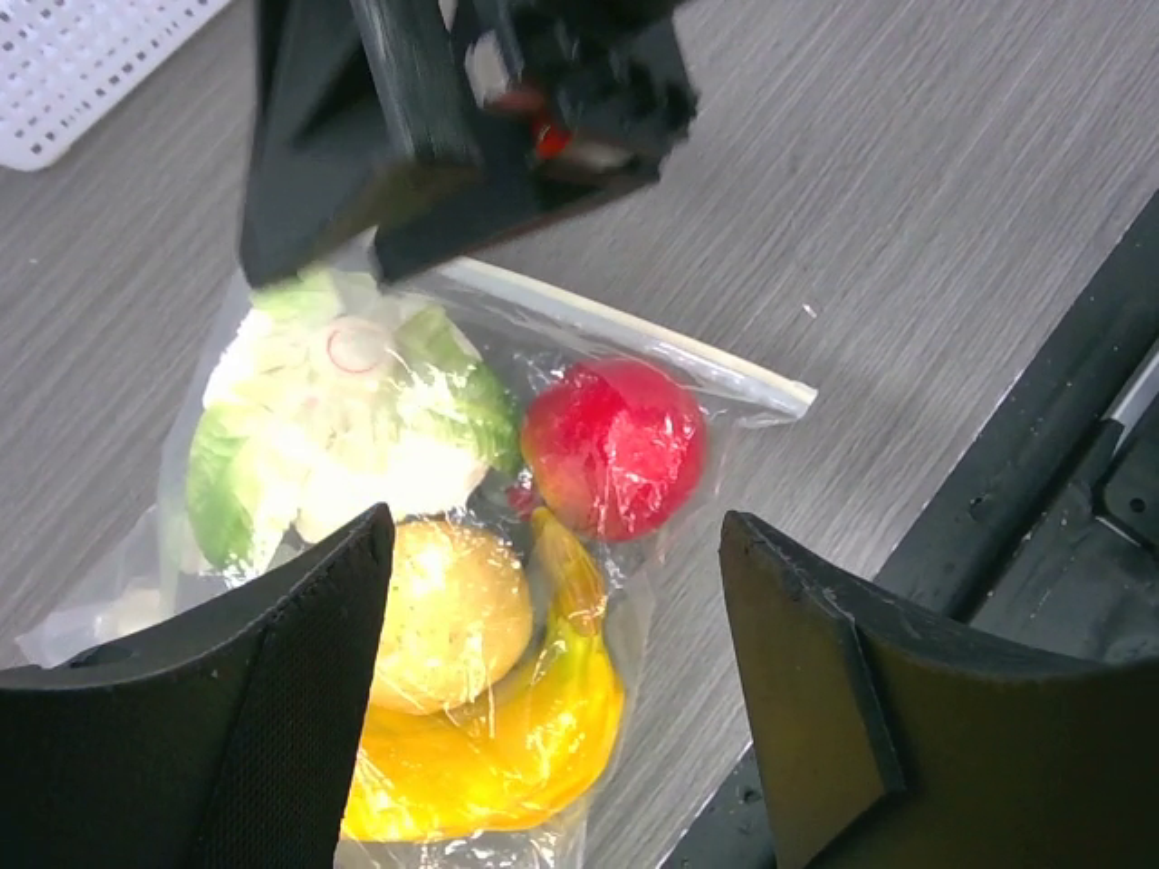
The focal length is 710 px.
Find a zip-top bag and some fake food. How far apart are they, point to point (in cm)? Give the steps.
Zip-top bag: pixel (435, 545), depth: about 24.8 cm
Fake food: pixel (613, 448), depth: about 26.1 cm
Offset in the image plane: about 7.1 cm
Depth offset = 26.1 - 24.8 = 1.3 cm
Straight-line distance = sqrt(offset in the image plane^2 + depth offset^2) = sqrt(7.1^2 + 1.3^2) = 7.2 cm
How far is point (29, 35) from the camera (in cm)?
39.7
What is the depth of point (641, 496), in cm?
26.4
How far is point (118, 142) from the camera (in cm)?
38.7
